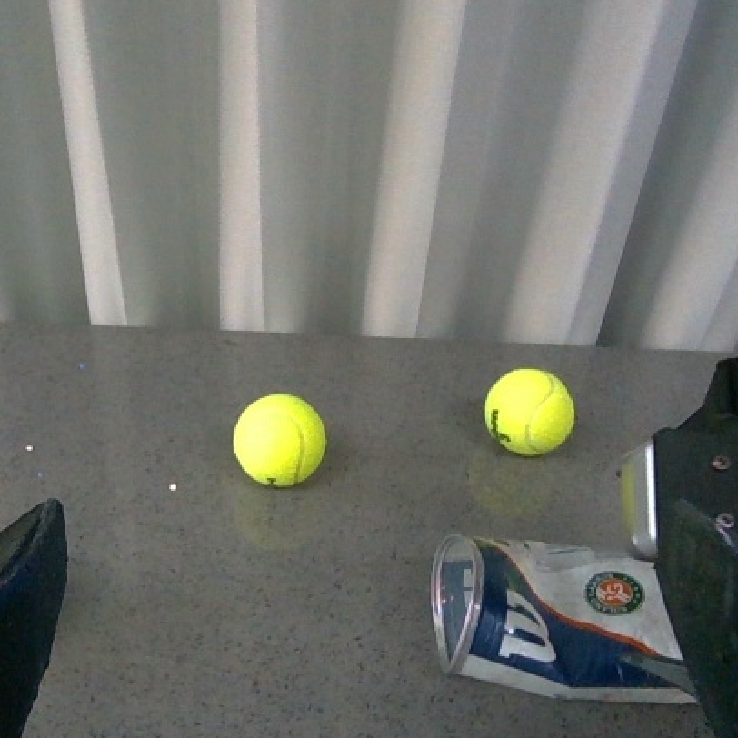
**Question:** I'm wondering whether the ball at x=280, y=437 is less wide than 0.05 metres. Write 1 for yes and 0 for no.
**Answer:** 0

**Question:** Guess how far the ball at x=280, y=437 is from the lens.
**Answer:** Close to 20.1 inches.

